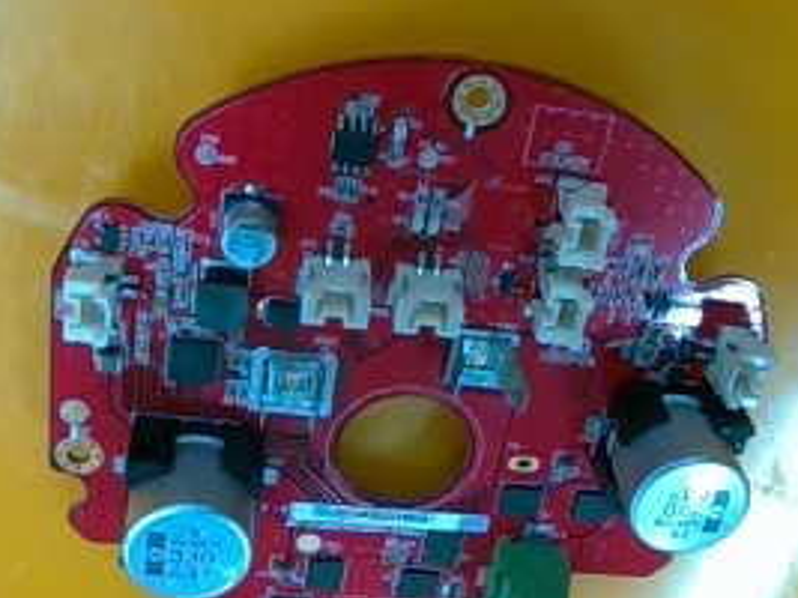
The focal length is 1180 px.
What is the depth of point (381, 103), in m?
0.13
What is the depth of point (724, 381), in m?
0.15
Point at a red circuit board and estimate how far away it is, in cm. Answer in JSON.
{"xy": [422, 186], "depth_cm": 13.8}
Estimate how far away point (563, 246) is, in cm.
13.8
